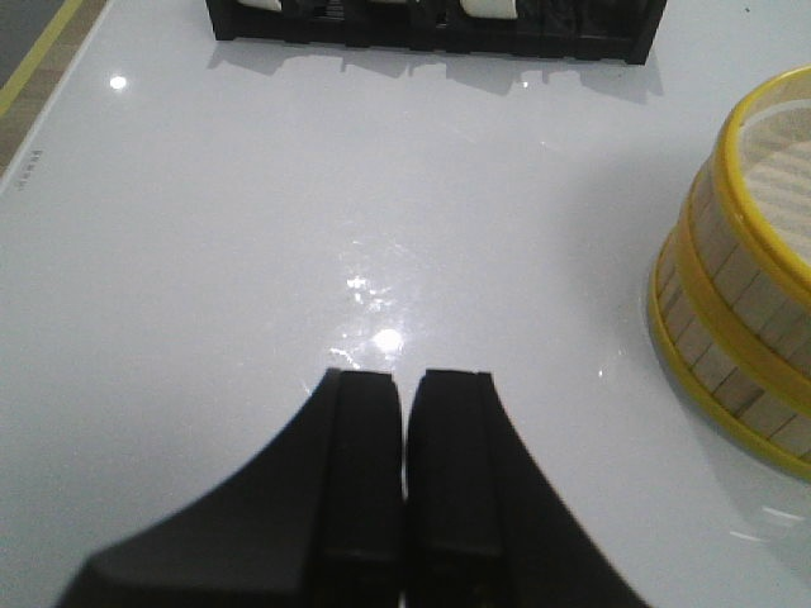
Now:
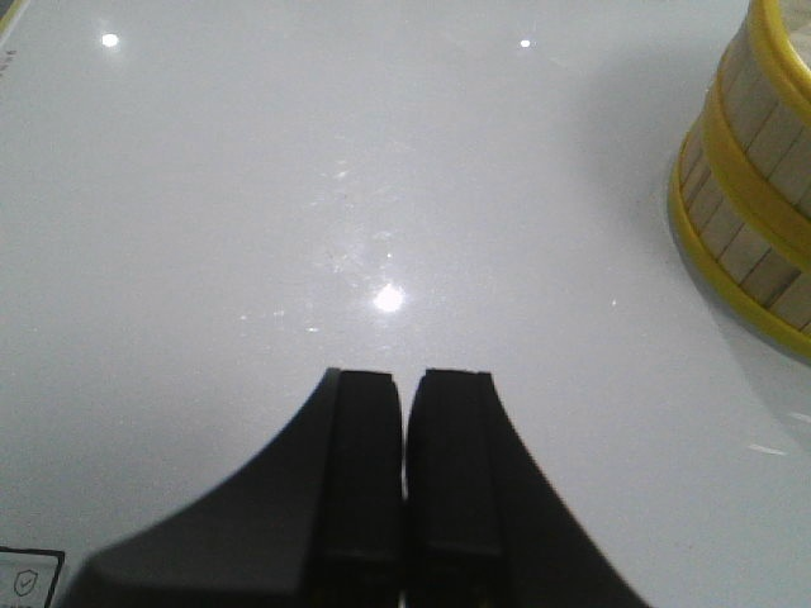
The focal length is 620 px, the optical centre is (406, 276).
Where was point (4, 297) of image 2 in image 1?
[34, 398]
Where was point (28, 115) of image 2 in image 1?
[56, 216]
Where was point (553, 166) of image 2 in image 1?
[541, 268]
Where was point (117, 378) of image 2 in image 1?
[138, 480]
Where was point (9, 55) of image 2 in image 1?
[35, 155]
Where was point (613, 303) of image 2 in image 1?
[596, 406]
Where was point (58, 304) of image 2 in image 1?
[84, 406]
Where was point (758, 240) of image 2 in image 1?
[725, 358]
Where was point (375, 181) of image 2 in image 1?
[377, 283]
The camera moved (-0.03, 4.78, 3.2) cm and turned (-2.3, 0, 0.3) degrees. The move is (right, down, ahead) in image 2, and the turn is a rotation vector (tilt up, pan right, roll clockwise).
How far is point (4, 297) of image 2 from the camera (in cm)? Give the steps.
In image 1: (34, 398)
Lens distortion: small
With the camera's turn undone = (34, 398) rotated by (2.3, 0, -0.3) degrees = (37, 374)
Parallax in y = 374 − 297 = 77 px
Pixels from centre = 374 − 276 = 98 px
Depth = (focal length × move down − pixels from centre × move ahead) ÷ parallax = (620 × 4.78 − 98 × 3.2) ÷ 77 = (2963.6 − 313.6) ÷ 77 = 2650 ÷ 77 = 34.4 cm
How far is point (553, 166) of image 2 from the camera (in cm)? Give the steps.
In image 1: (541, 268)
Lens distortion: small
With the camera's turn undone = (541, 268) rotated by (2.3, 0, -0.3) degrees = (541, 242)
Parallax in y = 242 − 166 = 76 px
Pixels from centre = 242 − 276 = -34 px
Depth = (focal length × move down − pixels from centre × move ahead) ÷ parallax = (620 × 4.78 − (-34) × 3.2) ÷ 76 = (2963.6 − (-108.8)) ÷ 76 = 3072.4 ÷ 76 = 40.4 cm
